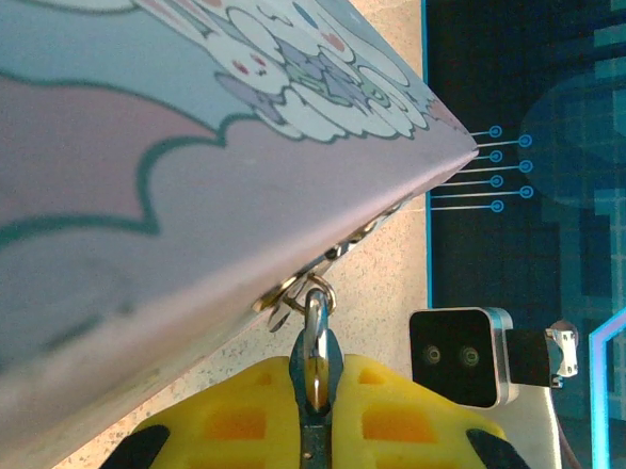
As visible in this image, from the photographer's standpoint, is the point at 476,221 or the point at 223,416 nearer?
the point at 223,416

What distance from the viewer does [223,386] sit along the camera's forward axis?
7.7 centimetres

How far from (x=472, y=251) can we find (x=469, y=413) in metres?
0.596

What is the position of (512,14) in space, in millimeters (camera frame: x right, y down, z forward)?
(293, -324, 602)

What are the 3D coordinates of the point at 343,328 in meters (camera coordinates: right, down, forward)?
(0.026, 0.079, 0.350)

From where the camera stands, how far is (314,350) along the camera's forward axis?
0.271 feet

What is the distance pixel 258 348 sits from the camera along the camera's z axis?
0.248m

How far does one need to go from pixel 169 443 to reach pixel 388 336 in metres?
0.408

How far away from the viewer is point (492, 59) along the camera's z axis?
0.615 metres

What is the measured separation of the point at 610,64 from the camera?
543 mm

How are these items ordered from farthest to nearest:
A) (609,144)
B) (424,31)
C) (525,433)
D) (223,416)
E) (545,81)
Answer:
(424,31)
(545,81)
(609,144)
(525,433)
(223,416)

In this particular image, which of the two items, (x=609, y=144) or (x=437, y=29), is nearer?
(x=609, y=144)

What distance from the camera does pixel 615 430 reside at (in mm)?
534

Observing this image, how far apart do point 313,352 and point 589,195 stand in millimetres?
603

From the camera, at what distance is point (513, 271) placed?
596mm

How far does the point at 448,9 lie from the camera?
0.647 m

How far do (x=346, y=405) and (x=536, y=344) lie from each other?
132 mm

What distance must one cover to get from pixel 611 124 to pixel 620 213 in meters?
0.119

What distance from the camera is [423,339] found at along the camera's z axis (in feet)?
0.625

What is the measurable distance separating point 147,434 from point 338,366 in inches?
1.45

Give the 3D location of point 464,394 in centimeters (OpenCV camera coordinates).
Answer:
(6.3, 6.7, 17.4)

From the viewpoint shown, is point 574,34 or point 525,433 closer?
point 525,433

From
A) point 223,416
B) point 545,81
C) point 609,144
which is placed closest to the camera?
point 223,416
